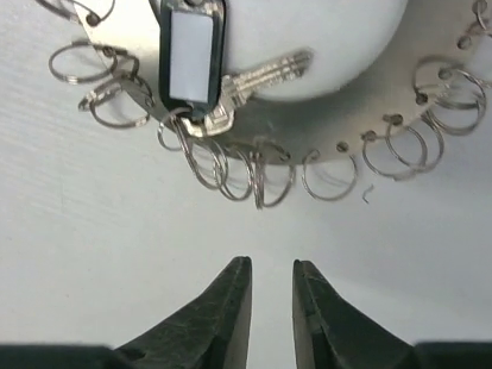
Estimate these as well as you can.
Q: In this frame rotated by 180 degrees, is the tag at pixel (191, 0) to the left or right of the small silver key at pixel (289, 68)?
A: Right.
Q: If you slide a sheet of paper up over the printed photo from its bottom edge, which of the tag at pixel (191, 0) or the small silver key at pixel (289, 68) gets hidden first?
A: The small silver key.
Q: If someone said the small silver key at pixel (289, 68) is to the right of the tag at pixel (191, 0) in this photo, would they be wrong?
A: No.
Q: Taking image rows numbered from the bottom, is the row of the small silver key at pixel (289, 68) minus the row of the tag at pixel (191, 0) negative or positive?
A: Negative.
